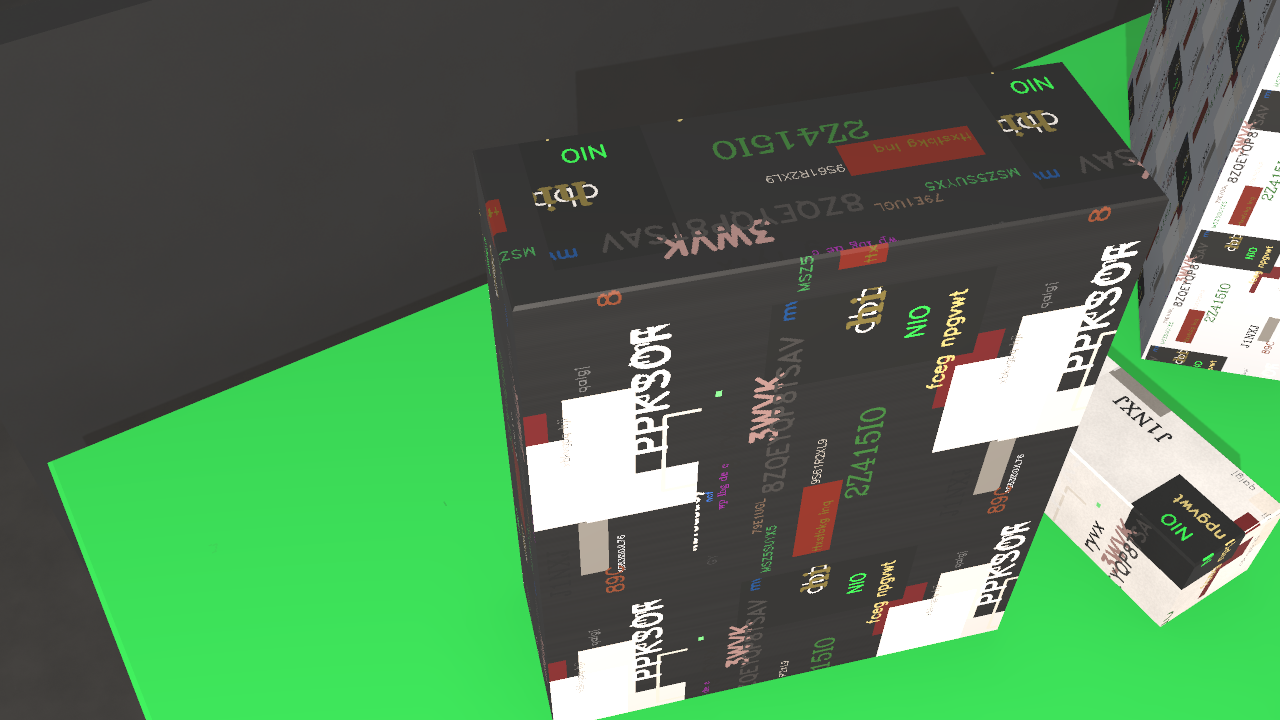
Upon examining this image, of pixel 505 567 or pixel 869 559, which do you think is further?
pixel 505 567

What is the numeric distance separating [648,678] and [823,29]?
0.35 metres

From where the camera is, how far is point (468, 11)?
1.708ft

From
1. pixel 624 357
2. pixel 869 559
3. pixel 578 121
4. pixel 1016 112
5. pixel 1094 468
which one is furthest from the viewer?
pixel 578 121

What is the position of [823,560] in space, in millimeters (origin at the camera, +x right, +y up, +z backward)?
(57, -62, -402)

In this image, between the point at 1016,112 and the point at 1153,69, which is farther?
the point at 1153,69

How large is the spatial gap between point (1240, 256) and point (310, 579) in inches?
14.73

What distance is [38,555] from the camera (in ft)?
4.41

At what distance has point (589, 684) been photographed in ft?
1.39

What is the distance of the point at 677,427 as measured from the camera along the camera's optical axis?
1.100ft

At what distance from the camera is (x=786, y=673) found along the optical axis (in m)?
0.45

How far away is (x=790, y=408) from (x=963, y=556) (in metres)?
0.12

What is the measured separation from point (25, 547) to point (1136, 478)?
121.4 centimetres

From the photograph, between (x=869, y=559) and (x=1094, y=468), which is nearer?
(x=869, y=559)

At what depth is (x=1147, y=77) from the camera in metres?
0.64

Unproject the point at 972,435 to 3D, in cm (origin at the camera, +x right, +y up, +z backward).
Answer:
(9.5, -2.1, -37.1)

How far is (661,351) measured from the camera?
0.31m

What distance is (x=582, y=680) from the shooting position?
1.381 feet

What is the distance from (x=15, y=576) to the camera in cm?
132.8

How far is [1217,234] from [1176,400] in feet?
0.25

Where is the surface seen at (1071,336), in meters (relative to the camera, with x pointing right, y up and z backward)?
(0.115, 0.006, -0.348)

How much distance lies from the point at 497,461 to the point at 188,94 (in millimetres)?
180

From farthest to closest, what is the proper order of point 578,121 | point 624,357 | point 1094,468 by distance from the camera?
point 578,121, point 1094,468, point 624,357
